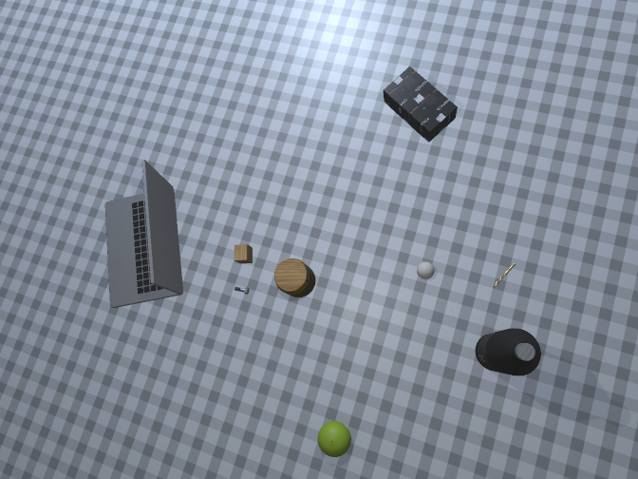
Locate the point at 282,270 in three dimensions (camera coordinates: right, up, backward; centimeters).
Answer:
(-8.8, -7.4, -115.6)

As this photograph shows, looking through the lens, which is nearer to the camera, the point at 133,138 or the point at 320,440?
the point at 320,440

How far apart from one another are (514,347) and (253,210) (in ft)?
2.465

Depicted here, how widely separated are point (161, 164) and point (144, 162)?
0.222 meters

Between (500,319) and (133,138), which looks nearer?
(500,319)

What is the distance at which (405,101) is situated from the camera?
1.241 metres

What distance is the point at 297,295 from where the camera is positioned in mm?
1185

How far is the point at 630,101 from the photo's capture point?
3.947 ft

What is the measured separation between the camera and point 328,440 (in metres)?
1.083

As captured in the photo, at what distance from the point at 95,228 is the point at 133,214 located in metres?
0.129

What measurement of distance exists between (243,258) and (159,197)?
268 millimetres

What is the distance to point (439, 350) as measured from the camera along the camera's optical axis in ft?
3.776

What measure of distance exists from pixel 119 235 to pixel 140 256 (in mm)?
94

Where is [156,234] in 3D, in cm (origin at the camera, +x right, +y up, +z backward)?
(-39.6, 1.3, -117.2)

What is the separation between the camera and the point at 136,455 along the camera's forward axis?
122.3 cm

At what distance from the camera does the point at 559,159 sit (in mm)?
1202

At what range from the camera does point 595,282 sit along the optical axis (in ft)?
3.685

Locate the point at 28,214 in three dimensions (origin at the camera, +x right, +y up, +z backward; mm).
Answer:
(-871, 76, -1444)

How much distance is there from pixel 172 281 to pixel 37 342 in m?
0.463

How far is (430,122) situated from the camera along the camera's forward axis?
3.990 feet
